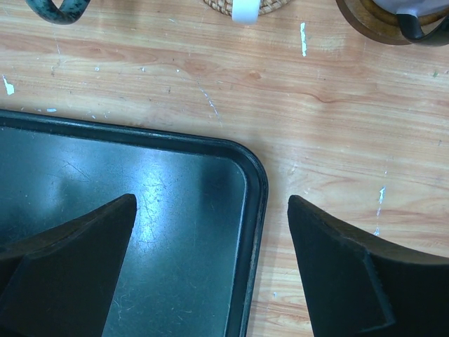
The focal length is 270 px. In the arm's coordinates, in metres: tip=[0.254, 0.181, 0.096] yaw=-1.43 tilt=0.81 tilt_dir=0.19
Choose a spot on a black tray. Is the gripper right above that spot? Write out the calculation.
Black tray: pixel (200, 187)
Where the gripper would land: (220, 184)
Error right in the image ≈ -0.017 m
Error up in the image ≈ -0.003 m
Image right, in the arm's axes = (cos(yaw), sin(yaw)) = (cos(-1.43), sin(-1.43)) = (0.140, -0.990)
Image up, in the arm's axes = (-sin(yaw), cos(yaw)) = (0.990, 0.140)
Move = error right · image right + error up · image up = -0.017 · (0.140, -0.990) + (-0.003) · (0.990, 0.140) = (-0.005, 0.016) m
New position = tip + move = (0.254, 0.181) + (-0.005, 0.016) = (0.249, 0.197) m
Length of the move = √((-0.005)² + 0.016²) = 0.017 m
Lined up (within 0.02 m)? 0.017 < 0.02, so yes
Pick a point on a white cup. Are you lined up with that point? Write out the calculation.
White cup: pixel (245, 10)
Where the gripper would land: (220, 184)
Error right in the image ≈ 0.019 m
Error up in the image ≈ 0.103 m
Image right, in the arm's axes = (cos(yaw), sin(yaw)) = (cos(-1.43), sin(-1.43)) = (0.140, -0.990)
Image up, in the arm's axes = (-sin(yaw), cos(yaw)) = (0.990, 0.140)
Move = error right · image right + error up · image up = 0.019 · (0.140, -0.990) + 0.103 · (0.990, 0.140) = (0.105, -0.004) m
New position = tip + move = (0.254, 0.181) + (0.105, -0.004) = (0.359, 0.177) m
Length of the move = √(0.105² + (-0.004)²) = 0.105 m
Lined up (within 0.02 m)? 0.105 ≥ 0.02, so no
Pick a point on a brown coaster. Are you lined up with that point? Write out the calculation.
Brown coaster: pixel (372, 21)
Where the gripper would land: (220, 184)
Error right in the image ≈ 0.116 m
Error up in the image ≈ 0.126 m
Image right, in the arm's axes = (cos(yaw), sin(yaw)) = (cos(-1.43), sin(-1.43)) = (0.140, -0.990)
Image up, in the arm's axes = (-sin(yaw), cos(yaw)) = (0.990, 0.140)
Move = error right · image right + error up · image up = 0.116 · (0.140, -0.990) + 0.126 · (0.990, 0.140) = (0.141, -0.097) m
New position = tip + move = (0.254, 0.181) + (0.141, -0.097) = (0.395, 0.084) m
Length of the move = √(0.141² + (-0.097)²) = 0.171 m
Lined up (within 0.02 m)? 0.171 ≥ 0.02, so no
